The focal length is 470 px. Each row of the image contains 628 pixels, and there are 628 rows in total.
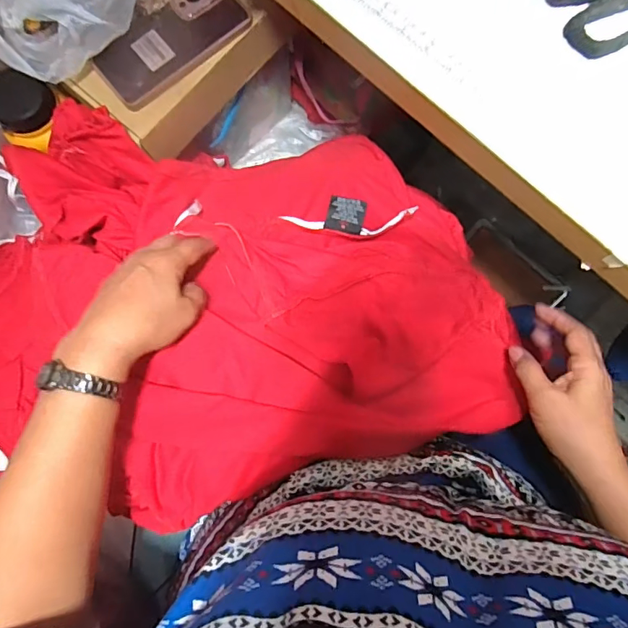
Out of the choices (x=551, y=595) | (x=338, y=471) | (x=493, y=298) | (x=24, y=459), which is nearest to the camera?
(x=551, y=595)

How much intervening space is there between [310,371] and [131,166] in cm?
29.8

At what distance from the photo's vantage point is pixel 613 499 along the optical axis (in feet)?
1.14

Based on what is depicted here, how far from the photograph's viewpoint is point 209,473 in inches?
14.91

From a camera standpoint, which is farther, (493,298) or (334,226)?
(493,298)

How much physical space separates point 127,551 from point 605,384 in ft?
1.62

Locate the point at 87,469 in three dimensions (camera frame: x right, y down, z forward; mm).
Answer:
(-151, 104, 321)

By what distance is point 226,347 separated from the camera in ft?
1.33

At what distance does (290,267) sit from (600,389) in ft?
0.91

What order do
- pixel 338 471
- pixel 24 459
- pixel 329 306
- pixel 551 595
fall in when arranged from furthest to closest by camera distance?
pixel 329 306, pixel 338 471, pixel 24 459, pixel 551 595

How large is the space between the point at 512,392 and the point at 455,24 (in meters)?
0.32

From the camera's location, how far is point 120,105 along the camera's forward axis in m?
0.48

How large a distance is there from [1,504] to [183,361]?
0.16 metres

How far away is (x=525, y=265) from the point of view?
94.9cm

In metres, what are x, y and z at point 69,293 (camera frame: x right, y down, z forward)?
(-0.233, -0.020, 0.452)

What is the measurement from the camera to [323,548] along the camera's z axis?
223 millimetres

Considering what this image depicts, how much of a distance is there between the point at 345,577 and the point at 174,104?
0.47 metres

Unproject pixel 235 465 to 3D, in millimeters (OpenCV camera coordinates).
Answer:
(-61, 119, 373)

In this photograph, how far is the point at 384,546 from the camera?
0.23 m

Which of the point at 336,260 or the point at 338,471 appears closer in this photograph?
the point at 338,471

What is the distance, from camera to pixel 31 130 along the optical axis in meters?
0.52

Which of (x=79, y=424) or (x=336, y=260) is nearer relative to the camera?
(x=79, y=424)

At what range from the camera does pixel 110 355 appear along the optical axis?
32.5 centimetres
